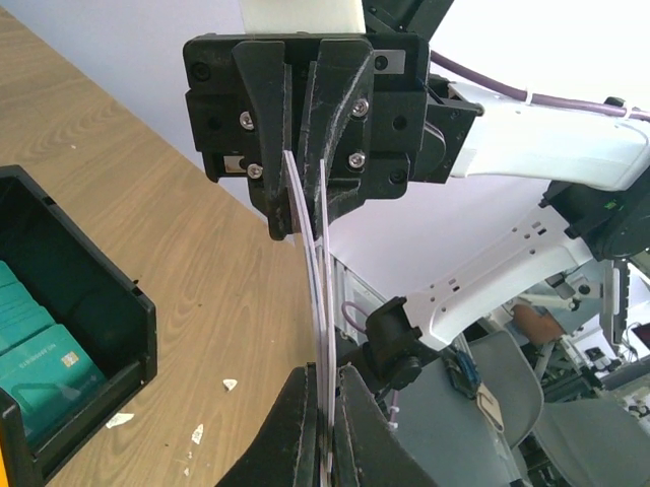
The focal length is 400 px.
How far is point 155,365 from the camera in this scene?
31.1 centimetres

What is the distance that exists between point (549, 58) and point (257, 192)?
2.011 feet

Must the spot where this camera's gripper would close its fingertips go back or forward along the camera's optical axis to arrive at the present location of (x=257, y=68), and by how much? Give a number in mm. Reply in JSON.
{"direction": "forward", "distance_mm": 38}

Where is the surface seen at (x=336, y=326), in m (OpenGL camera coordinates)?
(0.021, -0.126, -0.638)

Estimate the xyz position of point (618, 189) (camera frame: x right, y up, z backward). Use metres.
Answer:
(0.257, 0.051, -0.343)

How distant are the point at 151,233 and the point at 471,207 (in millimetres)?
550

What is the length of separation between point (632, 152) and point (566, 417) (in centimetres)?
149.4

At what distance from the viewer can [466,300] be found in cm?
43.1

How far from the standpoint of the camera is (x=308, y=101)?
0.12 meters

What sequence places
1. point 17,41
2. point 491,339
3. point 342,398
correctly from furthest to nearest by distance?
point 491,339 → point 17,41 → point 342,398

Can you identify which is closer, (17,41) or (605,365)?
(17,41)

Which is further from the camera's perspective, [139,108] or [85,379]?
[139,108]

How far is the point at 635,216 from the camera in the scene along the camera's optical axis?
0.34 m

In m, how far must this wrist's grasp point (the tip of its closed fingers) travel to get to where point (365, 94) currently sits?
0.10

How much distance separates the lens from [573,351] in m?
3.69

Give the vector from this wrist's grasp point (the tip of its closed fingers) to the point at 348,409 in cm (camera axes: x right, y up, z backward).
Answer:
(0.4, 0.6, 2.5)

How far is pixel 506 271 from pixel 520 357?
0.71 m

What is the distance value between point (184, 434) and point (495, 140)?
0.34 metres

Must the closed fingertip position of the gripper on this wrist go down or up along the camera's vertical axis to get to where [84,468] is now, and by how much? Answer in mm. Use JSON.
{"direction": "down", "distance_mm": 115}

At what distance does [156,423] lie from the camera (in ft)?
1.06

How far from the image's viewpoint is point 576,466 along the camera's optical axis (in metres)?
1.32

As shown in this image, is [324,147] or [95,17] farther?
[95,17]

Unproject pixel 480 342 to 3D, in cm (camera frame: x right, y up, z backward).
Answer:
(45.1, -27.2, -113.8)

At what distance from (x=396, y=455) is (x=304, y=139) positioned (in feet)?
0.28

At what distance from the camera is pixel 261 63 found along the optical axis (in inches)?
5.30

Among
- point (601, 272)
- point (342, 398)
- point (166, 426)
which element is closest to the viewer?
point (342, 398)

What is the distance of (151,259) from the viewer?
0.43m
